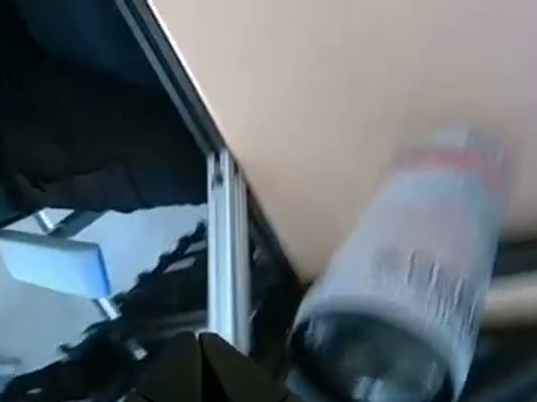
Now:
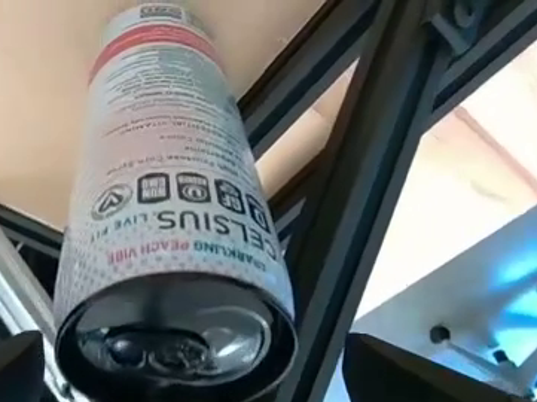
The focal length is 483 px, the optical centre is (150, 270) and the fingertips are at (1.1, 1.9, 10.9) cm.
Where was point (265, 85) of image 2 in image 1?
[529, 243]
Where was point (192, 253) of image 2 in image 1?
[422, 325]
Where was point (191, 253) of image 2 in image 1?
[421, 325]
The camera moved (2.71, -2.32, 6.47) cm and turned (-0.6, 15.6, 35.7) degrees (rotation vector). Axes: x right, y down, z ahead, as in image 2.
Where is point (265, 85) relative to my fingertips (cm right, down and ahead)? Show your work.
Same point in image 1: (529, 243)
Lens distortion: small, but there's too little parallax to triangulate reliably
Estimated depth ≈ 21.5 cm
Right of the camera = (x - centre x) · depth / focal length = (265 - 150) · 21.5 / 483 = 5.1 cm
Down from the camera = (y - centre y) · depth / focal length = (85 - 270) · 21.5 / 483 = -8.2 cm
From the fingertips = (right, down, depth) - fingertips = (5.1, -8.2, 21.5) - (1.1, 1.9, 10.9) = (4.0, -10.1, 10.6) cm
Between the fingers? no
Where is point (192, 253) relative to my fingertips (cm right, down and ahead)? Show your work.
Same point in image 1: (422, 325)
Lens distortion: small
With the camera's turn undone = (422, 325) rotated by (0.6, -15.6, -35.7) degrees = (258, 200)
Disparity in x = 258 - 192 = 66 px
Pixels from centre = 258 - 150 = 108 px
Depth = (focal length · move right - pixels from centre · move ahead) / disparity = (483 · 2.71 - 108 · 6.47) / 66 = (1308.93 - 698.76) / 66 = 610.17 / 66 = 9.2 cm
Right of the camera = (x - centre x) · depth / focal length = (192 - 150) · 9.2 / 483 = 0.8 cm
Down from the camera = (y - centre y) · depth / focal length = (253 - 270) · 9.2 / 483 = -0.3 cm
From the fingertips = (right, down, depth) - fingertips = (0.8, -0.3, 9.2) - (1.1, 1.9, 10.9) = (-0.3, -2.2, -1.7) cm
Between the fingers? no
